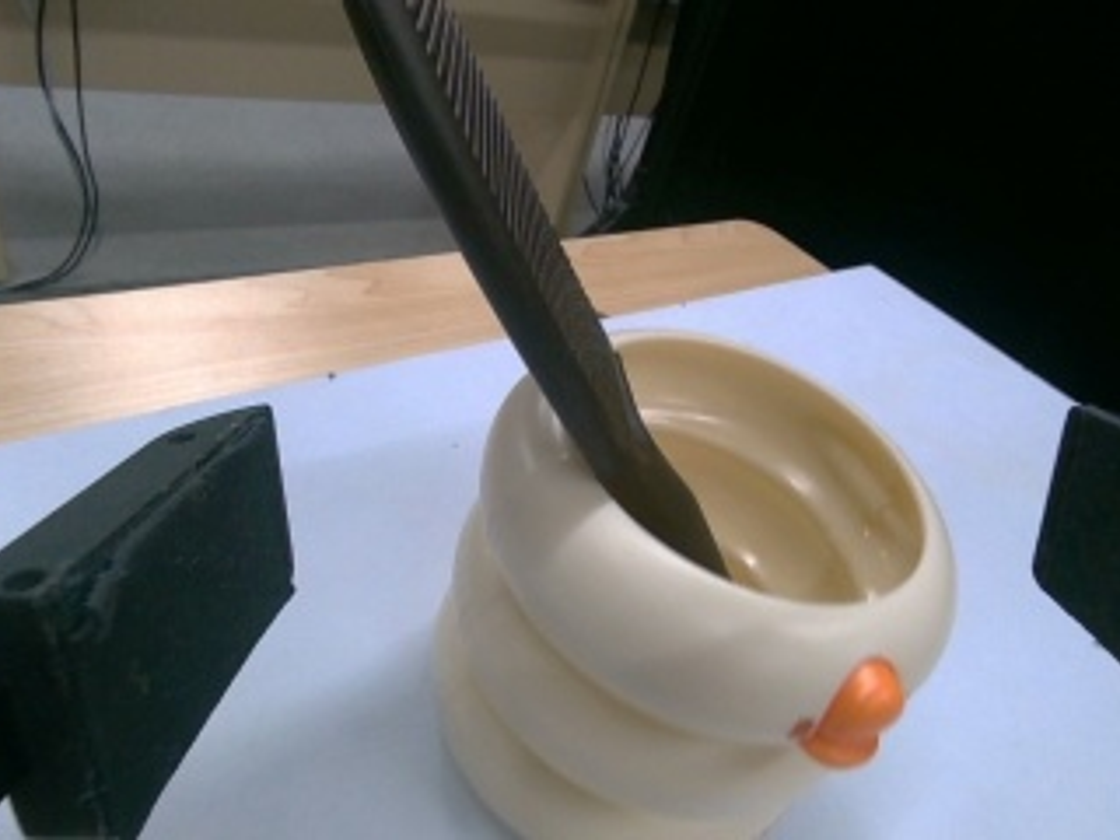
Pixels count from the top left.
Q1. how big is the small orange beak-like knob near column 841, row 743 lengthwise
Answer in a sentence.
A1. My estimate is 0.020 m.

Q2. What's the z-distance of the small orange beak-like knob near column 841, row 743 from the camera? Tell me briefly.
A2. 0.130 m.

